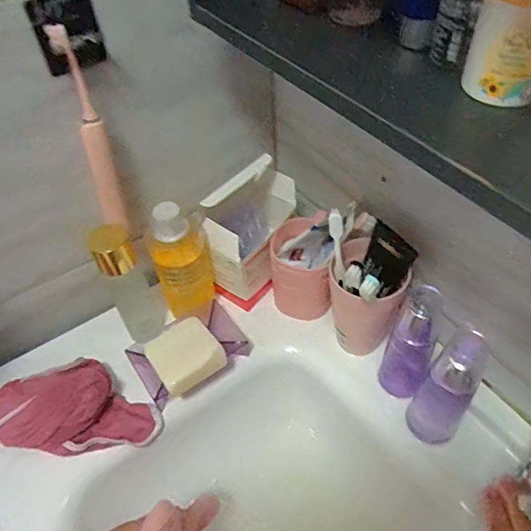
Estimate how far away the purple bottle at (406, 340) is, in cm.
49.1
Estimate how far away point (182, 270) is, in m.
0.525
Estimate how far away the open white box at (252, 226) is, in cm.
59.2
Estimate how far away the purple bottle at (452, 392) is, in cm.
45.2
